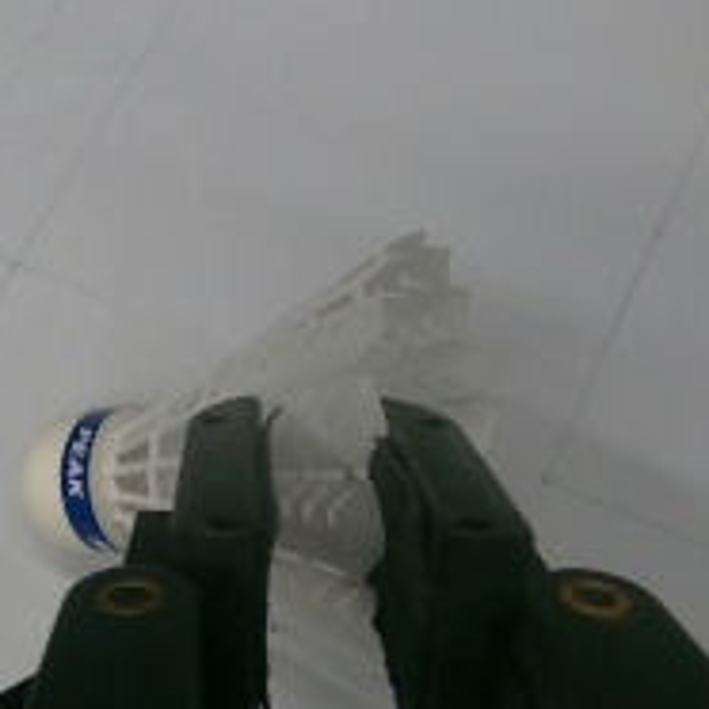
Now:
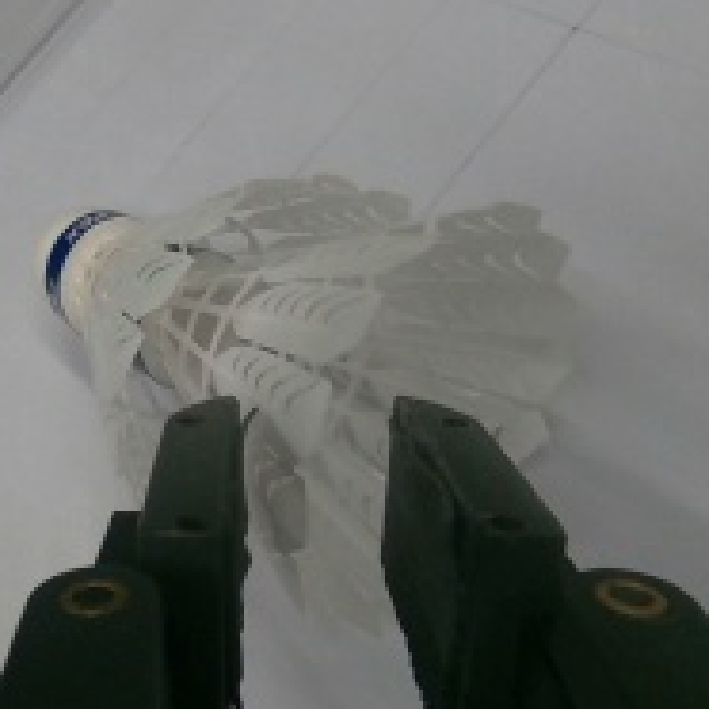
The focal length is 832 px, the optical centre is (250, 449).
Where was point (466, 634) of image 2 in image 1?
on the gripper
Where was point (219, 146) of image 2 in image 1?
out of view
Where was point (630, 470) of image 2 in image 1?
hidden
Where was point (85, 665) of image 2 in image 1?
on the gripper
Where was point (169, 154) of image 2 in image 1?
out of view
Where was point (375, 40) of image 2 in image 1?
out of view
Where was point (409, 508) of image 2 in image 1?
on the gripper
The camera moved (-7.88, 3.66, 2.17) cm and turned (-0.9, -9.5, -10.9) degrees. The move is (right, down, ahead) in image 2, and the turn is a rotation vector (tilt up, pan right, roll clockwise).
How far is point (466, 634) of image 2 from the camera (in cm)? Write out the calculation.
Match in image 1: it moves with the camera, so can't triangulate
Depth ≈ 7.4 cm
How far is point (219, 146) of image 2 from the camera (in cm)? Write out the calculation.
Match in image 1: out of view, so can't triangulate
Depth ≈ 18.8 cm
